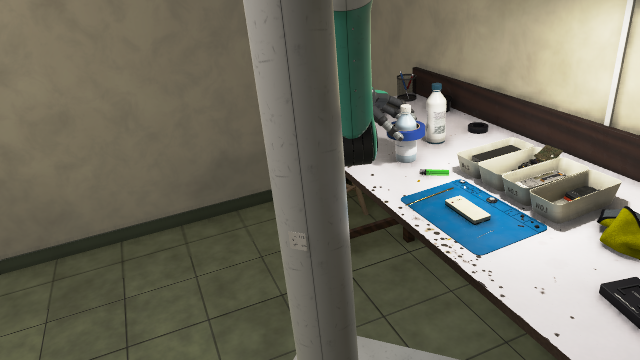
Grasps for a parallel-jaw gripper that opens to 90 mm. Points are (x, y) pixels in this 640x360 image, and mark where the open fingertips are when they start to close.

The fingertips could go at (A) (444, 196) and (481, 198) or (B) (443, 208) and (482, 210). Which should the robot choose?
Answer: B

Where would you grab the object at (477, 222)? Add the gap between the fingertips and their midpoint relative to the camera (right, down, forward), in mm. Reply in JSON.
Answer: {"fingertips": [[453, 217], [480, 206]], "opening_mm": 87, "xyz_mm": [354, 77, 1118]}

